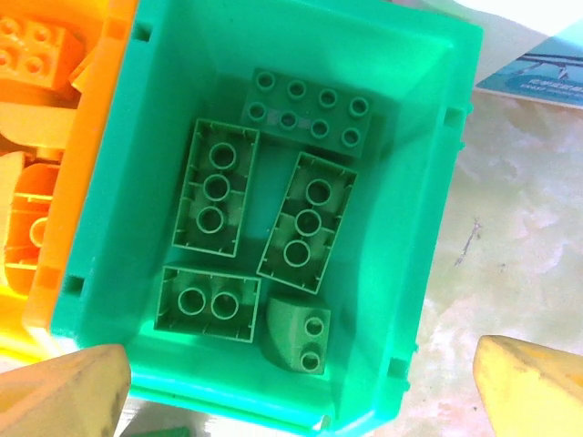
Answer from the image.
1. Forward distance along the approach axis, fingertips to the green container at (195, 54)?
Around 0.104 metres
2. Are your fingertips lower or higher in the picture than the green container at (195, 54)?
Lower
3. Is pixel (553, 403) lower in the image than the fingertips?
Yes
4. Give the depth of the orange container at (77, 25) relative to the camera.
Around 0.174 metres
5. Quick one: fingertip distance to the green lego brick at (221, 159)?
Around 0.113 metres
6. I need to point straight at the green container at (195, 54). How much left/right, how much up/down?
0.046 metres left, 0.073 metres up
